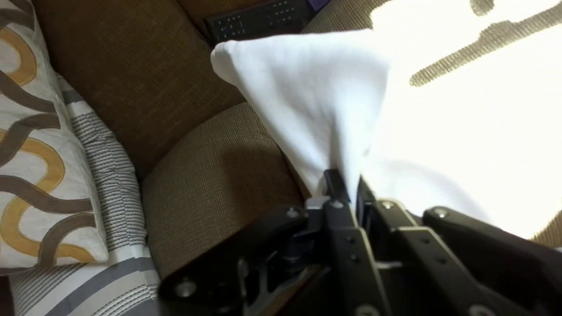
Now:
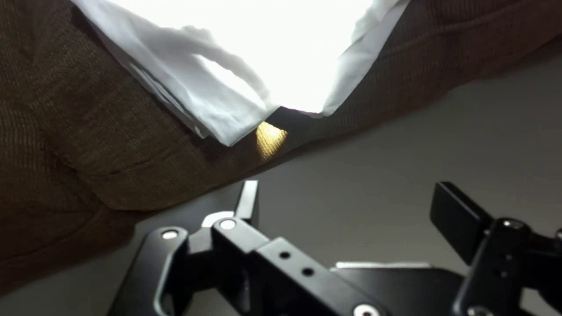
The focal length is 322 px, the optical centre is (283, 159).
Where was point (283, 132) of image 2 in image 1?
hidden
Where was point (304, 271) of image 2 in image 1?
on the gripper
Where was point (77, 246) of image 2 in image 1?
out of view
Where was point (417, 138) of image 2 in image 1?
out of view
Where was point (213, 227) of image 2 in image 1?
on the gripper
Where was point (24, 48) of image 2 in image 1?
[296, 204]
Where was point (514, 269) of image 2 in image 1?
on the gripper
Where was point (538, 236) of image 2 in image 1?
on the gripper
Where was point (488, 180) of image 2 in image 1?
out of view
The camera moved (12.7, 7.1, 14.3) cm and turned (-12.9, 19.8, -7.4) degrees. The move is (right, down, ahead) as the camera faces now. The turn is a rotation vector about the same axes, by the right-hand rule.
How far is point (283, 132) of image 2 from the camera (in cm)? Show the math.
In image 1: hidden, so can't triangulate
Depth by eye ≈ 36.0 cm
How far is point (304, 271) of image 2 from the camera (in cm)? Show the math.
In image 1: it moves with the camera, so can't triangulate
Depth by eye ≈ 8.5 cm
